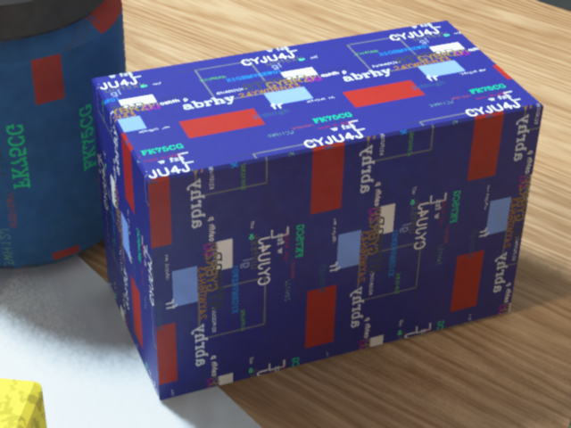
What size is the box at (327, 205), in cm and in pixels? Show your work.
True size ≈ 14.0 cm
Opposite edges: (105, 242), (532, 172)
Size in the image = √((532 − 105)² + (242 − 172)²) = 433 px
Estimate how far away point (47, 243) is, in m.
0.410
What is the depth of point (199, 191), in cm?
32.8
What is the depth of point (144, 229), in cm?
33.7
